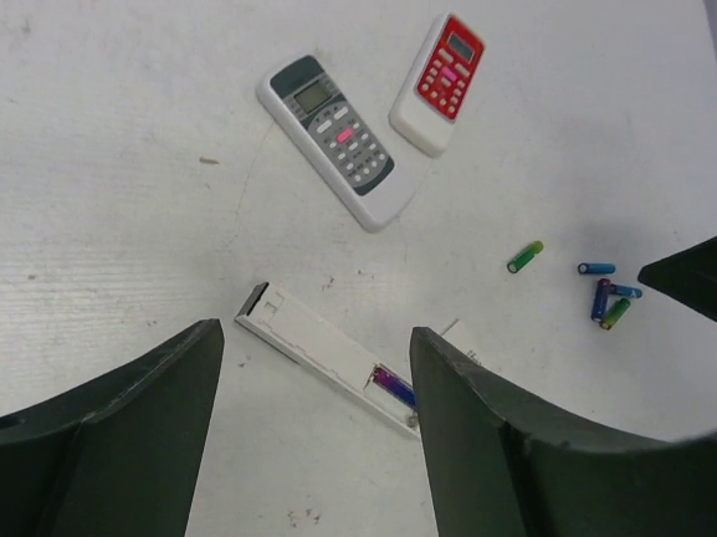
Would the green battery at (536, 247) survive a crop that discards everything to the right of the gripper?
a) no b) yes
a
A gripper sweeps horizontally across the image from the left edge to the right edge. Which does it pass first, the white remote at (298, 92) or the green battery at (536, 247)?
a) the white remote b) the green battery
a
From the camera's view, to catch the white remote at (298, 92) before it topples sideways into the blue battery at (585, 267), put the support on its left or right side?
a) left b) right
b
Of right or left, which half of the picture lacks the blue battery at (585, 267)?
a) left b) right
a
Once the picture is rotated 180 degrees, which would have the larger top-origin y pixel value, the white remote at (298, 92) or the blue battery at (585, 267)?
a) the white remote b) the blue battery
a
